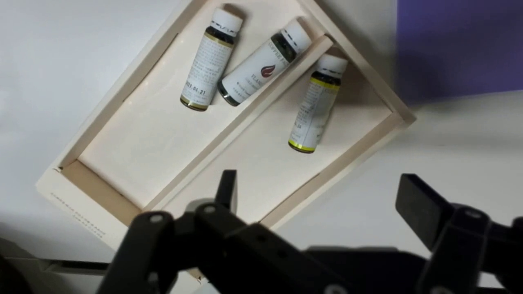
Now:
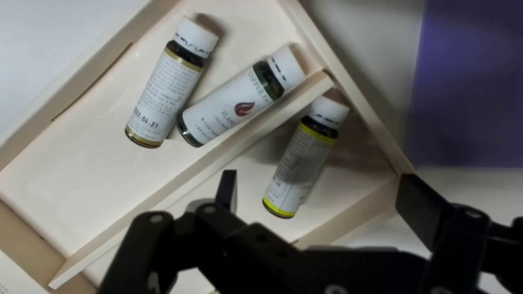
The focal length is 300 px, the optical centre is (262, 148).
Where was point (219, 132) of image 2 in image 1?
[251, 92]
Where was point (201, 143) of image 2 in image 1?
[238, 103]
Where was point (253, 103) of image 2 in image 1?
[274, 66]
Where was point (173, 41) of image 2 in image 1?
[210, 26]
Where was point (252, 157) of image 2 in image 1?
[277, 109]
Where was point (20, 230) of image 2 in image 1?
[107, 190]
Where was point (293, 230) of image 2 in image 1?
[315, 163]
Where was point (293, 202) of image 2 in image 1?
[312, 139]
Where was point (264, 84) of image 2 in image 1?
[281, 50]
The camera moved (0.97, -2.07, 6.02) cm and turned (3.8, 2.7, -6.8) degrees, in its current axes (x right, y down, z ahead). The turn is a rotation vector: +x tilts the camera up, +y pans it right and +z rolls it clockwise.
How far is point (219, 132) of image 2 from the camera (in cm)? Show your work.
In image 1: (251, 92)
Lens distortion: small
With the camera's turn undone = (251, 92) rotated by (-3.8, -2.7, 6.8) degrees = (243, 110)
Parallax in x = 243 − 219 = 24 px
Pixels from centre = 243 − 262 = -19 px
Depth = (focal length × move right − pixels from centre × move ahead) / parallax = (300 × 0.97 − (-19) × 6.02) / 24 = (291 − (-114.38)) / 24 = 405.38 / 24 = 16.9 cm
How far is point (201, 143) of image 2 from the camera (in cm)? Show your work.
In image 1: (238, 103)
Lens distortion: small
With the camera's turn undone = (238, 103) rotated by (-3.8, -2.7, 6.8) degrees = (228, 120)
Parallax in x = 228 − 201 = 27 px
Pixels from centre = 228 − 262 = -34 px
Depth = (focal length × move right − pixels from centre × move ahead) / parallax = (300 × 0.97 − (-34) × 6.02) / 27 = (291 − (-204.68)) / 27 = 495.68 / 27 = 18.4 cm
